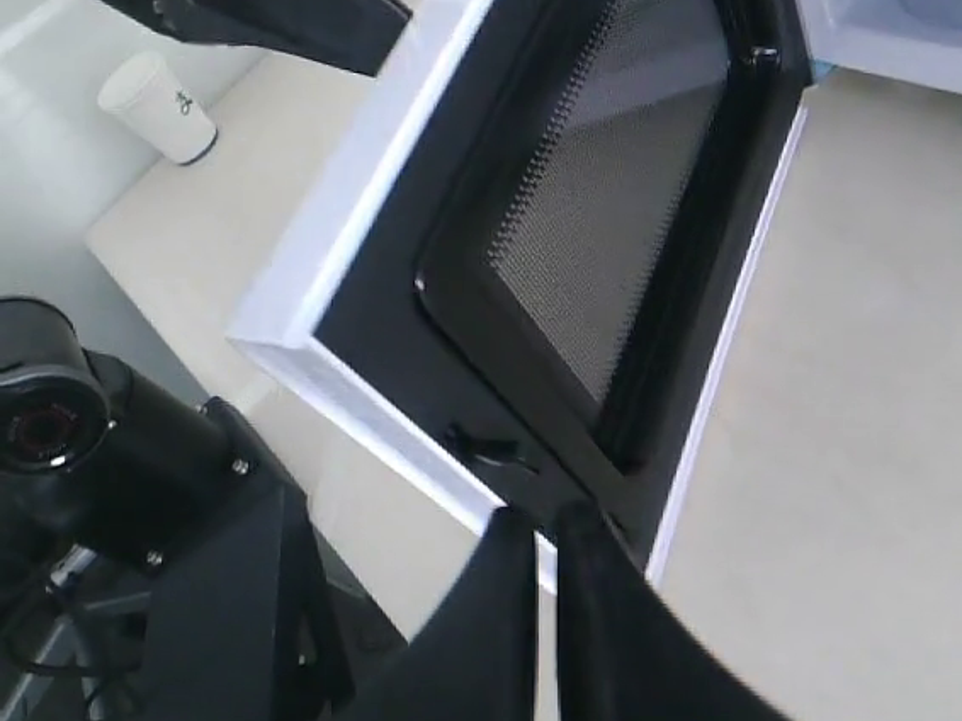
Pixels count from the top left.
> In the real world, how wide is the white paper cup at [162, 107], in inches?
I'd estimate 2.6 in.
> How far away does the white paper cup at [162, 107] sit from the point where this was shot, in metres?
Estimated at 0.809 m.
